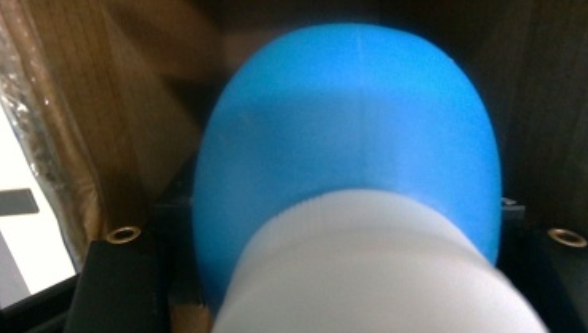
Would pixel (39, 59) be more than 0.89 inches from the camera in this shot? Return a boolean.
true

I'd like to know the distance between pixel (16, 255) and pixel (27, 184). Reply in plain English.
I'd say 3.0 inches.

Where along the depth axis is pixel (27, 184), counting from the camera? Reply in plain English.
Roughly 10.1 inches.

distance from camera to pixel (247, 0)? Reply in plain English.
7.9 inches or so.

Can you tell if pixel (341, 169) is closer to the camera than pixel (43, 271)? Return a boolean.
true

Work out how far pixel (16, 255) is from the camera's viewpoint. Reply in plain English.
Roughly 11.3 inches from the viewpoint.

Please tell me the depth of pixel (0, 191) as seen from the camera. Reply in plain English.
About 10.2 inches from the camera.

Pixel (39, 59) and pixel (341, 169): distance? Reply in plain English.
I'd say 2.1 inches.

